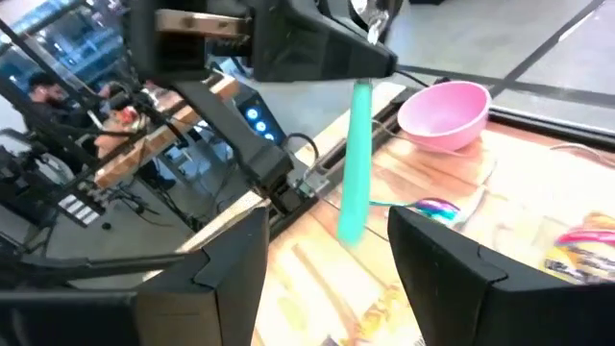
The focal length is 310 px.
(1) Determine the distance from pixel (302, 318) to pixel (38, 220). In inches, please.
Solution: The estimated distance from pixel (38, 220) to pixel (302, 318) is 169.7in.
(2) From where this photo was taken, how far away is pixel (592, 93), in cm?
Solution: The distance between the lens and pixel (592, 93) is 156.6cm.
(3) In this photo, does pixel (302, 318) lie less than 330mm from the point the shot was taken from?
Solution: no
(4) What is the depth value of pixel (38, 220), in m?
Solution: Measured from the camera, pixel (38, 220) is 3.512m away.
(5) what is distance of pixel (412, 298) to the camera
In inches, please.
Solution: Relative to the camera, pixel (412, 298) sits at a depth of 3.8in.
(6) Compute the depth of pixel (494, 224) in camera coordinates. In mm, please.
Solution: In camera coordinates, pixel (494, 224) has a depth of 428mm.
